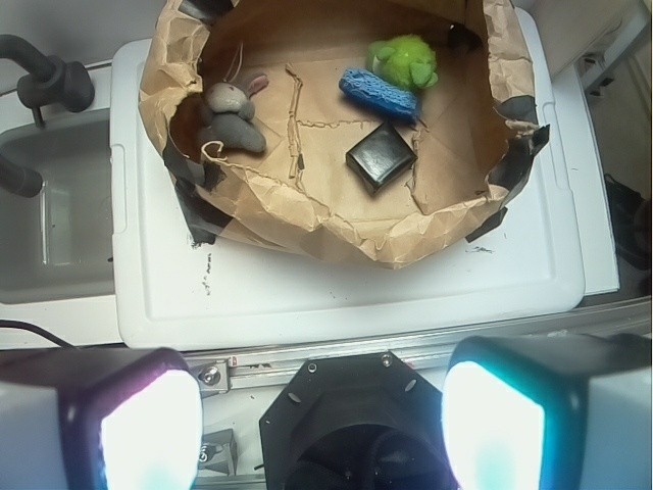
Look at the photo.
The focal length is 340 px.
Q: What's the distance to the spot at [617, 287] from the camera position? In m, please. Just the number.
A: 0.28
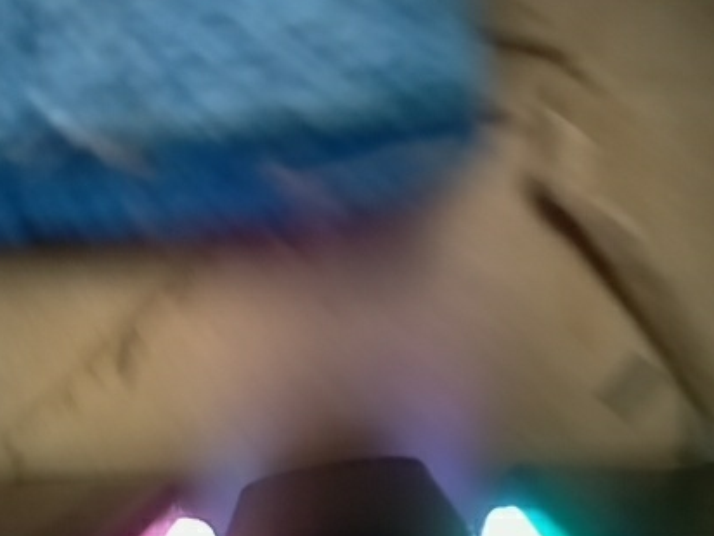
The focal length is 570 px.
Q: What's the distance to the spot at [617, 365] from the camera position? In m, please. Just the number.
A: 0.07
